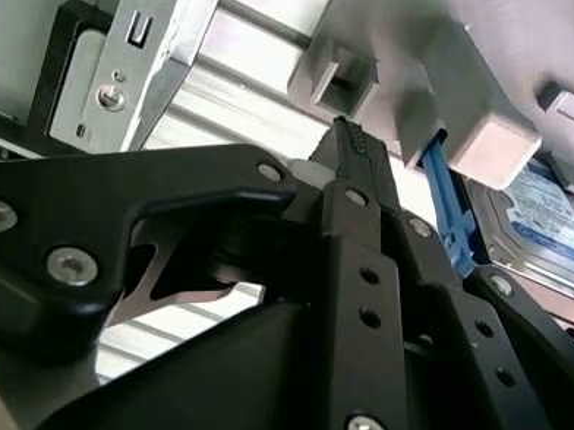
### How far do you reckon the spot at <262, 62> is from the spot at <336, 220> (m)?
The distance from the spot at <262, 62> to the spot at <336, 220> is 0.267 m.

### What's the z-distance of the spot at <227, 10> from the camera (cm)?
The camera is separated from the spot at <227, 10> by 34.1 cm.

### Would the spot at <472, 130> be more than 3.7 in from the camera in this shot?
yes

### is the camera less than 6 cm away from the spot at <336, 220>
no

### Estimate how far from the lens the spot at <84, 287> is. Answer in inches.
From where the picture was taken, the spot at <84, 287> is about 2.8 in away.

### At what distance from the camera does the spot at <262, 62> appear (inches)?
Measured from the camera, the spot at <262, 62> is 14.0 in away.

